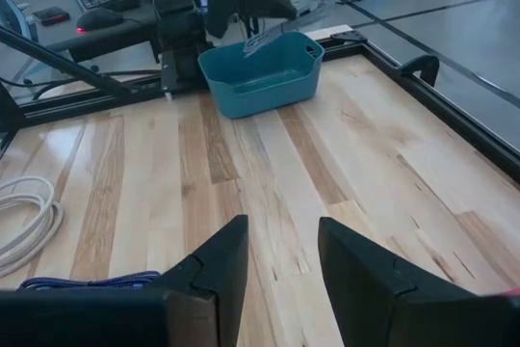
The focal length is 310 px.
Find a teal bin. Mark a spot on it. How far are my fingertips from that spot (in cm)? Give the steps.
Where the fingertips would meet: pixel (285, 230), depth ≈ 10.9 cm
Teal bin: pixel (259, 71), depth ≈ 62.1 cm
Forward = object depth − fingertip depth = 62.1 − 10.9 = 51.2 cm
Right of the fingertips ≈ -0.2 cm
Down from the fingertips ≈ -22.7 cm
Straight-line distance = √(forward² + right² + down²) = √(51.2² + (-0.2)² + (-22.7)²) = 56.0 cm
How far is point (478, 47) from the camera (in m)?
2.59
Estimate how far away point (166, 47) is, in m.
0.59
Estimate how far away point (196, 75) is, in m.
0.62
